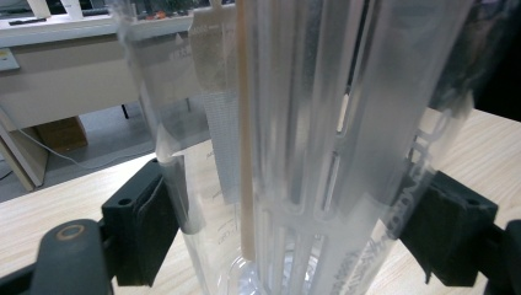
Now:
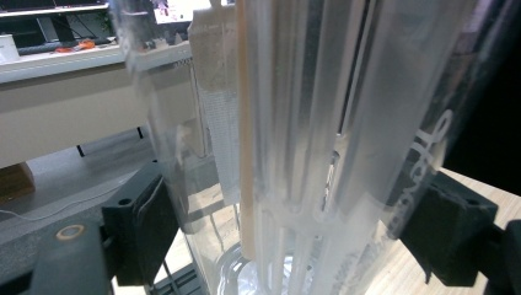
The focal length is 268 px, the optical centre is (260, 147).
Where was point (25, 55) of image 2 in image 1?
[87, 16]
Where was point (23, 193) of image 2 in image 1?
[79, 146]
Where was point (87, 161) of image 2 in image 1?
[131, 123]
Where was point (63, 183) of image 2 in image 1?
[111, 140]
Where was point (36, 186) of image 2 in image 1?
[88, 141]
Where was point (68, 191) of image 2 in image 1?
[115, 146]
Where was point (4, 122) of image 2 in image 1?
[68, 76]
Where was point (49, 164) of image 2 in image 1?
[98, 123]
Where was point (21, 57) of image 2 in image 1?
[85, 17]
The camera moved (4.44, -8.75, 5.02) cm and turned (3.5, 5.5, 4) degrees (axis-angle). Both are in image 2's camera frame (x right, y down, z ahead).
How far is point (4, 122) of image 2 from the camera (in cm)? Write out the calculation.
Match in image 1: (68, 76)
Lens distortion: small
With the camera's turn undone = (68, 76) rotated by (-3.5, -5.5, -4) degrees = (25, 104)
Shift in x = 25 − 4 = 21 px
Pixels from centre = 25 − 260 = -235 px
Depth = (focal length × move right − pixels from centre × move ahead) ÷ shift = (268 × 4.44 − (-235) × 5.02) ÷ 21 = (1189.92 − (-1179.7)) ÷ 21 = 2369.62 ÷ 21 = 112.8 cm
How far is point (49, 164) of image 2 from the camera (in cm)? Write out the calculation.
Match in image 1: (98, 123)
Lens distortion: small
With the camera's turn undone = (98, 123) rotated by (-3.5, -5.5, -4) degrees = (60, 151)
Shift in y = 151 − 164 = -13 px
Pixels from centre = 151 − 147 = 4 px
Depth = (focal length × move down − pixels from centre × move ahead) ÷ shift = (268 × (-8.75) − 4 × 5.02) ÷ (-13) = (-2345 − 20.08) ÷ (-13) = -2365.08 ÷ (-13) = 181.9 cm
